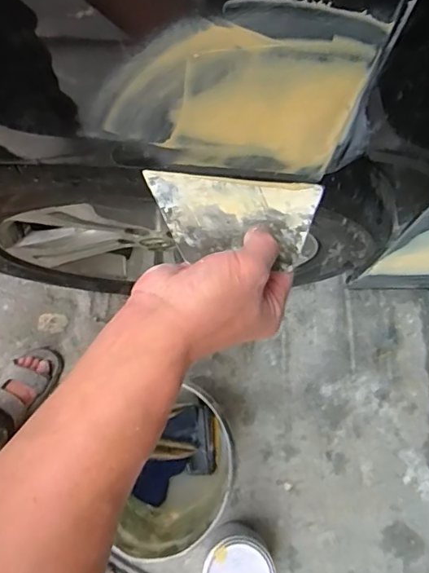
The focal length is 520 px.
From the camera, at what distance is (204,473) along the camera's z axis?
3.579ft

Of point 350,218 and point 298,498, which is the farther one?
point 298,498

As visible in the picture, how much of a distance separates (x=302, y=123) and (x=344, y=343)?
0.90 metres

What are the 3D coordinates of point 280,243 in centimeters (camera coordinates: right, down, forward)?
(4.7, -3.3, 37.2)

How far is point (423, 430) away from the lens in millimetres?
1156

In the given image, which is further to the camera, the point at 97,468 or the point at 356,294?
the point at 356,294

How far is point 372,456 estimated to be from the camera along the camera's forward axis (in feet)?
3.74

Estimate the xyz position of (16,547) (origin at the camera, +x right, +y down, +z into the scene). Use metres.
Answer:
(-0.096, 0.124, 0.265)

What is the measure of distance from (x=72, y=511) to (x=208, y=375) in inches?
35.08

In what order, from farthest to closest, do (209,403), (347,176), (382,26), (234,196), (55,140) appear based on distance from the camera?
(209,403) > (347,176) > (234,196) > (55,140) > (382,26)

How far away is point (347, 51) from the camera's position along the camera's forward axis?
0.26m

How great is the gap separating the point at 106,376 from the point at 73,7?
0.47 metres

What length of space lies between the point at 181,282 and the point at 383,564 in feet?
3.33

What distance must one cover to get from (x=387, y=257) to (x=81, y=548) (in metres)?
0.23

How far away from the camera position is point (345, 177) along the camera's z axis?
1.916ft

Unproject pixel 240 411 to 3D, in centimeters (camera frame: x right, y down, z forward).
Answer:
(5.3, 25.5, 114.4)

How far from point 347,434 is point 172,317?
946mm

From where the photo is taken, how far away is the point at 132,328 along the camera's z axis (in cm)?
30.5

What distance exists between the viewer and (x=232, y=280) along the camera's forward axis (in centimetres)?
30.9

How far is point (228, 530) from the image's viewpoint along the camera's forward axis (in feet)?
3.64

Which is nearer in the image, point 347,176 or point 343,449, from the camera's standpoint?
point 347,176

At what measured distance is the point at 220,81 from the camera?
28.7cm

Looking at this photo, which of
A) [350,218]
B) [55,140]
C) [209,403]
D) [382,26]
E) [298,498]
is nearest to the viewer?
[382,26]
